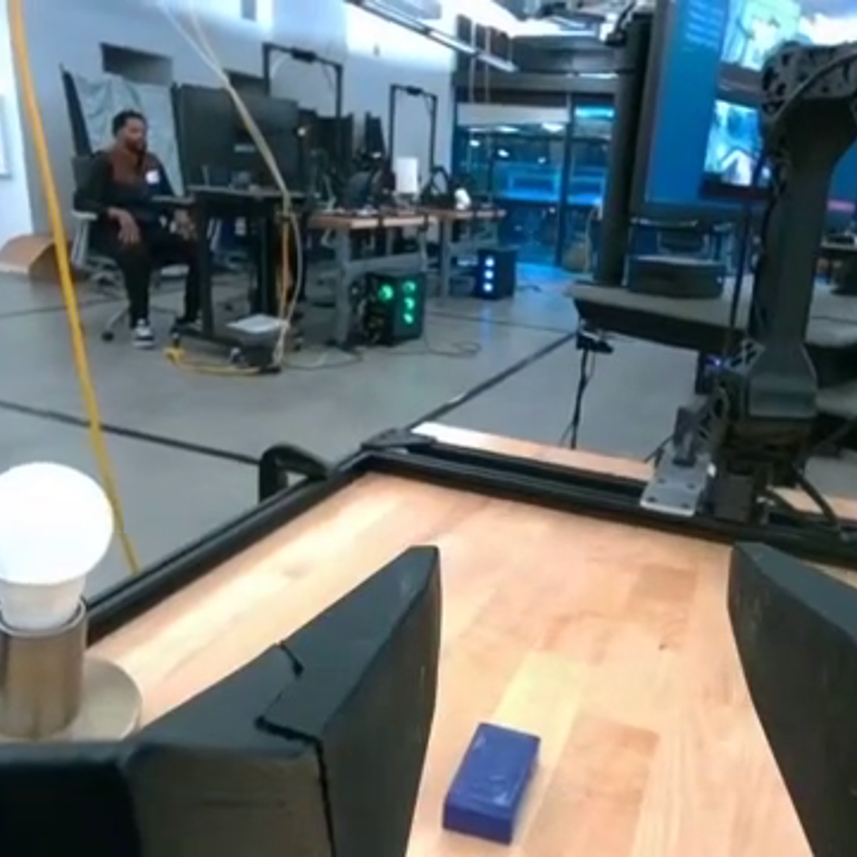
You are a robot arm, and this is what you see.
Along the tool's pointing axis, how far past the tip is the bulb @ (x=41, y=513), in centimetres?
21.3 cm
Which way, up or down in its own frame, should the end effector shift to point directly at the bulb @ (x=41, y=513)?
down
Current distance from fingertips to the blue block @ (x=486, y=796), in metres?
0.305 m
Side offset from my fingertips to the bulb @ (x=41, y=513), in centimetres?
left 22.1 cm
